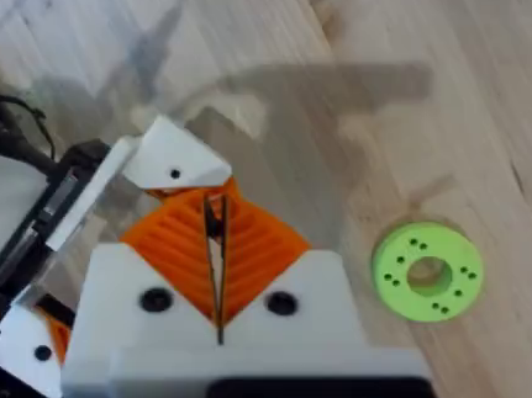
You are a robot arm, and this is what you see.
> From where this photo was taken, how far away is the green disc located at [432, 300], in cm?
39.2cm
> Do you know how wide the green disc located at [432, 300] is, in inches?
3.5in
